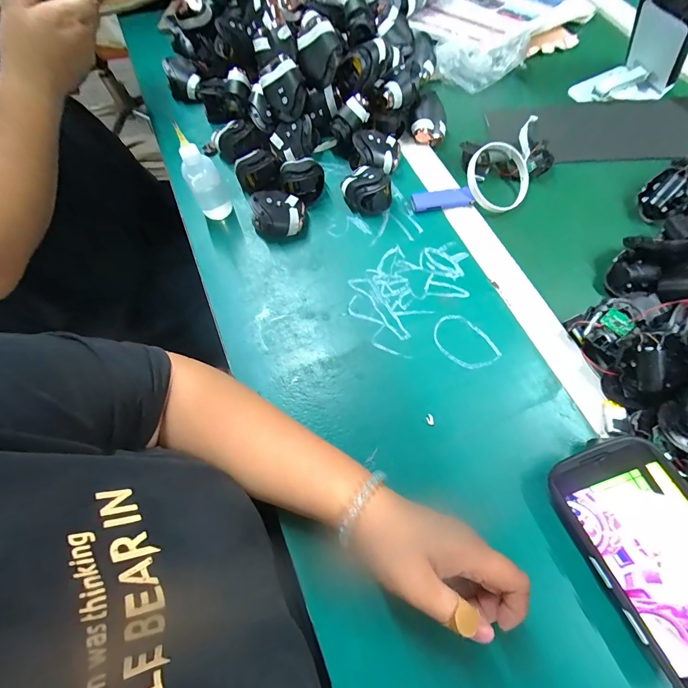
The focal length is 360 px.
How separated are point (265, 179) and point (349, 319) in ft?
0.728

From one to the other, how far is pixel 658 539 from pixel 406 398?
0.213 metres

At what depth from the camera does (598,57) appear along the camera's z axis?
22.07 inches

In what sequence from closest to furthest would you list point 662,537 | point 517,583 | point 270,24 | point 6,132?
point 517,583 → point 662,537 → point 6,132 → point 270,24

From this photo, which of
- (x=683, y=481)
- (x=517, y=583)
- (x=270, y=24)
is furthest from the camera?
(x=270, y=24)

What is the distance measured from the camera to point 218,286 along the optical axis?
421 mm

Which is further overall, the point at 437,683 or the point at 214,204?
the point at 214,204

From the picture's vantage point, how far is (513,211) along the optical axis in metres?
0.448

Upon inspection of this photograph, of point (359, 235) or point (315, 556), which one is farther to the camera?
point (359, 235)

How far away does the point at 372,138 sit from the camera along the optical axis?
0.442 meters

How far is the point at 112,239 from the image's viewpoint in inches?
22.91

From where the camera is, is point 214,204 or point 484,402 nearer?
point 484,402

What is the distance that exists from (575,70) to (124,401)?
75.0 centimetres

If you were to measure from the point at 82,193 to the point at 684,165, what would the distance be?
2.600 ft

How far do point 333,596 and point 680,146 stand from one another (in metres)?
0.787

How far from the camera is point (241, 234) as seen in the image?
0.445 metres

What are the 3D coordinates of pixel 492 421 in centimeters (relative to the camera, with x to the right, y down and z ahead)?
(14.2, 7.4, 33.7)

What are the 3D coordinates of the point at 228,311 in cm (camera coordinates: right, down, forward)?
(-13.0, -3.7, 40.5)

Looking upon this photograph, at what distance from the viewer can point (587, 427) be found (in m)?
0.335

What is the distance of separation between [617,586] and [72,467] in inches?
14.91

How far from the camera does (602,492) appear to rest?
0.912 ft

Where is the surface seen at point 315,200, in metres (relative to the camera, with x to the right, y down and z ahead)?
(-0.037, -0.184, 0.459)

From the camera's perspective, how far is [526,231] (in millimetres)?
444
